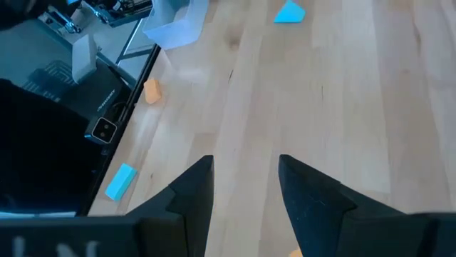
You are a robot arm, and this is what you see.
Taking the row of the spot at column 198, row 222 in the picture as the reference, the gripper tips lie above it.
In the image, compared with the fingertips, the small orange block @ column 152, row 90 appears higher.
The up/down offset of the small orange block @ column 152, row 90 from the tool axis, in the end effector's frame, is 4.5 cm down.
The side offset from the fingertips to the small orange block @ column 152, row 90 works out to 17.1 cm left.
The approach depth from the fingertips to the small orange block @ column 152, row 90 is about 40.1 cm.
